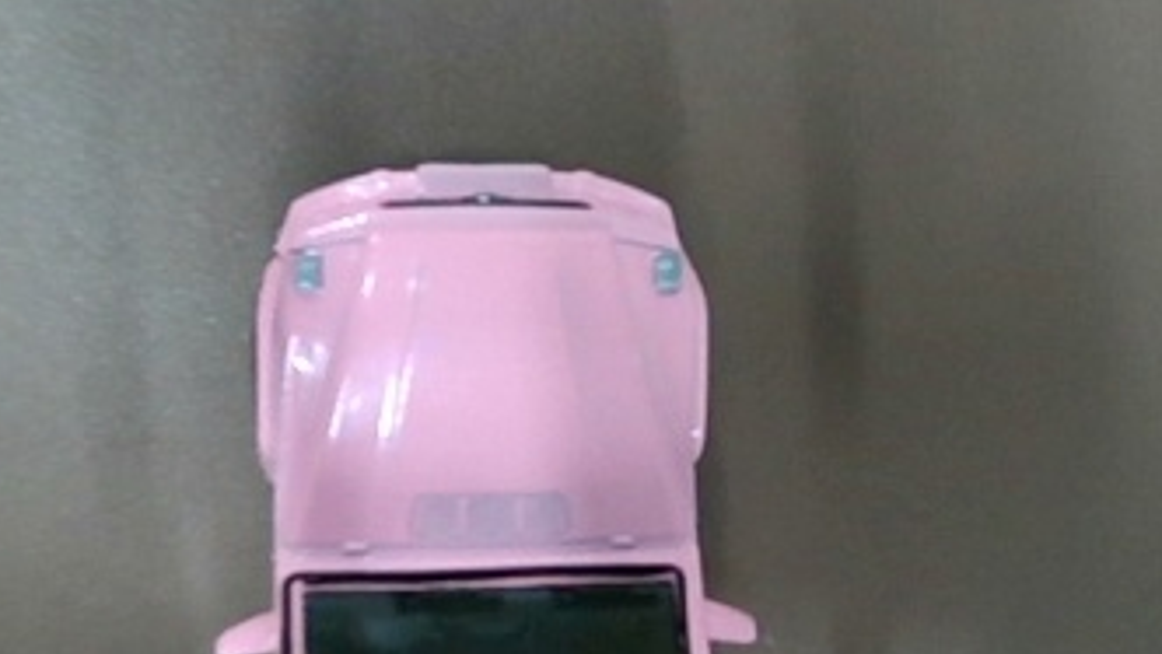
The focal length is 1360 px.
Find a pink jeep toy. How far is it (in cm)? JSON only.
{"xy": [495, 620], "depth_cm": 13.5}
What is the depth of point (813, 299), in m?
0.179
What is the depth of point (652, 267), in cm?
15.2
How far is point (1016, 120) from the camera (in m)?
0.180
